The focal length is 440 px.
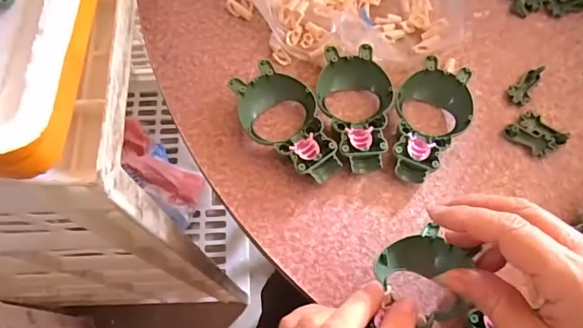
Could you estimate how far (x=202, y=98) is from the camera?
36.2 centimetres

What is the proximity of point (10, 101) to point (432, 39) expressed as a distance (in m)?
0.32

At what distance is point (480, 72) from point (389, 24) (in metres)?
0.09

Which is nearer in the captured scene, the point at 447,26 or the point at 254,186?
the point at 254,186

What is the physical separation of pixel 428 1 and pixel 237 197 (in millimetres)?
247

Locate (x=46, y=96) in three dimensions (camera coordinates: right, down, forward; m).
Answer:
(-0.122, -0.034, 0.219)

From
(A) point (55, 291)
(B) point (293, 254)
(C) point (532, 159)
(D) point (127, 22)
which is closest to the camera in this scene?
(D) point (127, 22)

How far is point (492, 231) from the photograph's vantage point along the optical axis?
0.22m

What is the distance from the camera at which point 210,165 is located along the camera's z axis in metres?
0.34

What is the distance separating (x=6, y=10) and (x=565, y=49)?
44.1 centimetres

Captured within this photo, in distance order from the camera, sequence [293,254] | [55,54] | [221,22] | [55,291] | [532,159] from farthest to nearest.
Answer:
[55,291] → [221,22] → [532,159] → [293,254] → [55,54]

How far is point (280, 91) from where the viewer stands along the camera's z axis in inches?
13.77

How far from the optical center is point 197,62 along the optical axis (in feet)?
1.23

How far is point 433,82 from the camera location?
0.36 meters

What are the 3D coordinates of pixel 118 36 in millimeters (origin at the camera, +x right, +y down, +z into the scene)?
(-105, -78, 268)

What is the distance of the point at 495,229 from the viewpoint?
0.22m

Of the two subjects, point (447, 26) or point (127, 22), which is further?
point (447, 26)

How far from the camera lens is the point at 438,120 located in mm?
367

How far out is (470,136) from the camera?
362 mm

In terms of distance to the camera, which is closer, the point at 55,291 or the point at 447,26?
the point at 447,26

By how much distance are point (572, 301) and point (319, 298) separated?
0.16 m

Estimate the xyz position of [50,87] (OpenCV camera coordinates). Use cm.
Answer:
(-12.1, -3.8, 22.1)

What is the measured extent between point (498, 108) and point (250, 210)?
8.98 inches
